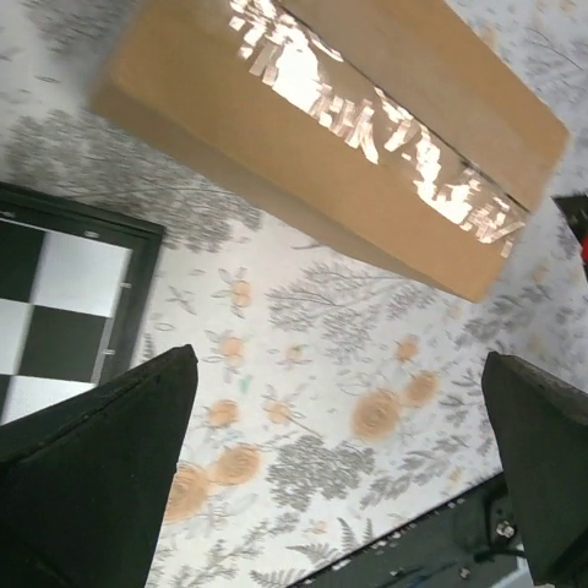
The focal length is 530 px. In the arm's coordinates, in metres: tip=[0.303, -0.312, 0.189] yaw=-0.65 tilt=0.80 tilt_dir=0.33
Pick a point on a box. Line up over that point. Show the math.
Box: at (347, 109)
Where the gripper would land: (189, 268)
Gap right in the image ≈ 0.030 m
Gap up in the image ≈ 0.074 m
Image right, in the arm's axes = (cos(yaw), sin(yaw)) = (cos(-0.65), sin(-0.65)) = (0.796, -0.605)
Image up, in the arm's axes = (-sin(yaw), cos(yaw)) = (0.605, 0.796)
Move = gap right × image right + gap up × image up = 0.030 × (0.796, -0.605) + 0.074 × (0.605, 0.796) = (0.069, 0.041) m
Target = tip + move = (0.303, -0.312) + (0.069, 0.041) = (0.372, -0.271) m
Length of the move = √(0.069² + 0.041²) = 0.080 m
Lined up already (within 0.02 m)? 0.080 ≥ 0.02, so no
